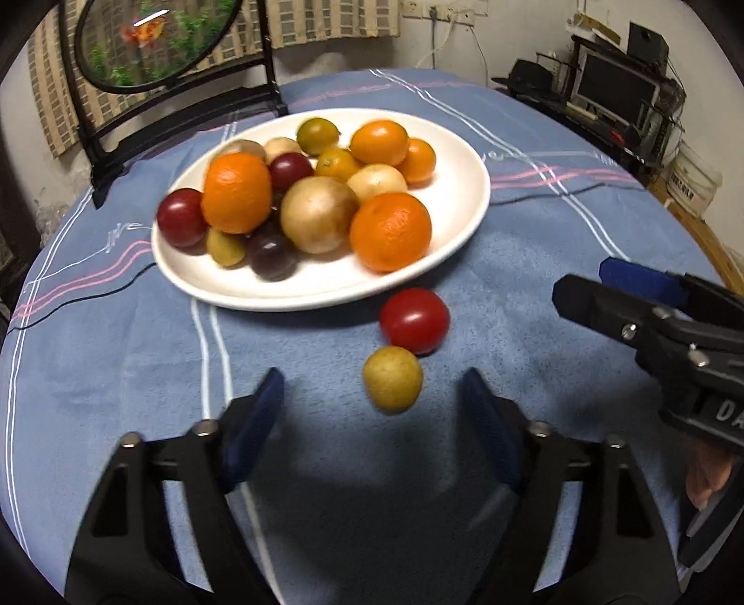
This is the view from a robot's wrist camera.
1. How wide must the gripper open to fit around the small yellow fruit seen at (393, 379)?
roughly 2.4 cm
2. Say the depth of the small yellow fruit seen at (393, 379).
It's about 10.8 cm away.
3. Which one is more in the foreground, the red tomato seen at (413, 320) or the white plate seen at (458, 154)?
It's the red tomato.
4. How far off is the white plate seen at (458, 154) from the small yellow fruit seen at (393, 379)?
roughly 19.0 cm
